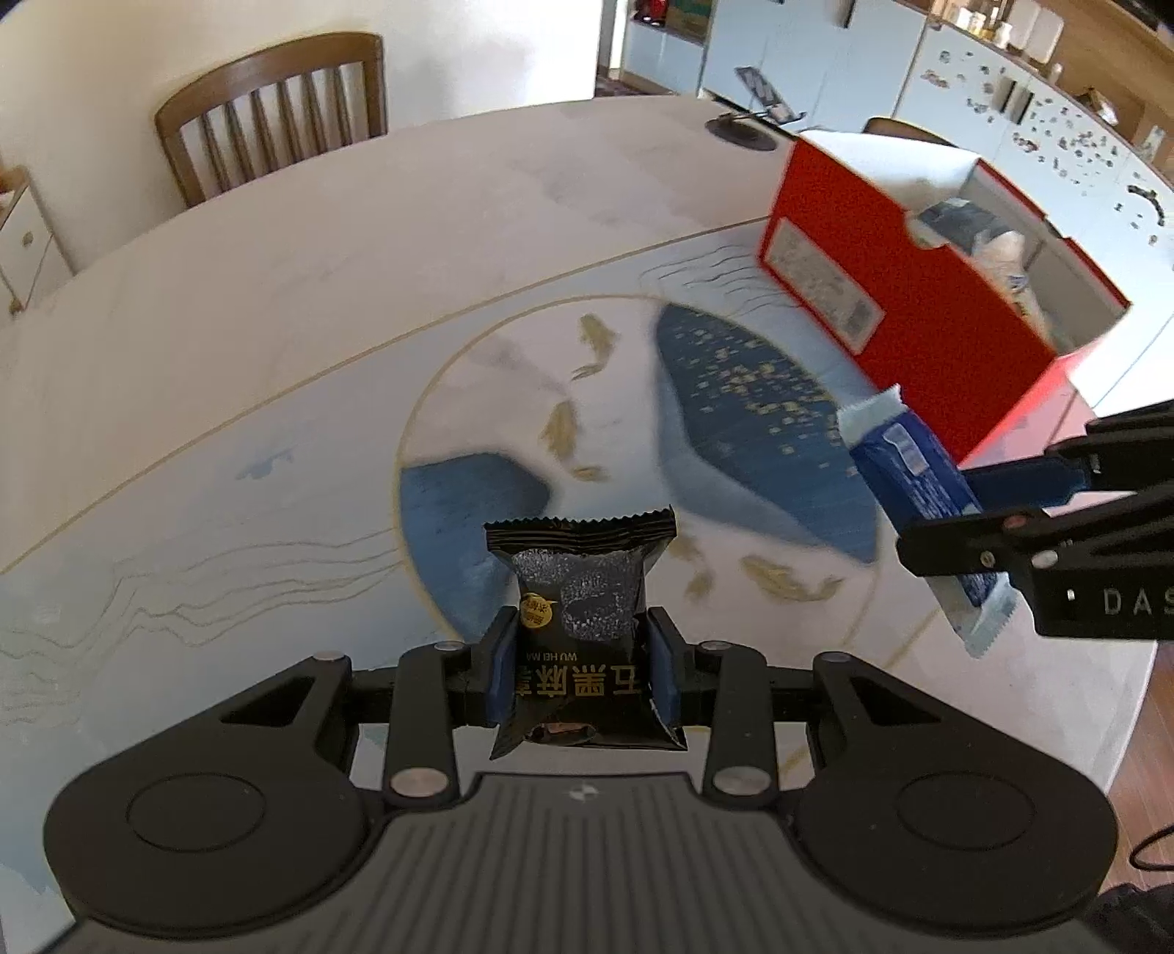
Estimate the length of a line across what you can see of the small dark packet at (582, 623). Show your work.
True size: about 5.6 cm
Endpoints: (578, 521), (588, 745)
Size in pixels = sqrt((588 - 578)^2 + (745 - 521)^2) = 224 px
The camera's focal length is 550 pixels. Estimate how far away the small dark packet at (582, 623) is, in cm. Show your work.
Depth = focal length * true size / size in pixels = 550 * 5.6 / 224 = 13.8 cm
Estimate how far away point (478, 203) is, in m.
0.370
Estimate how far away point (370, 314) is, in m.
0.301
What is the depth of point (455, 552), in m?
0.232
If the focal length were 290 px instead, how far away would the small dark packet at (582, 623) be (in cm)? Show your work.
Depth = focal length * true size / size in pixels = 290 * 5.6 / 224 = 7.2 cm
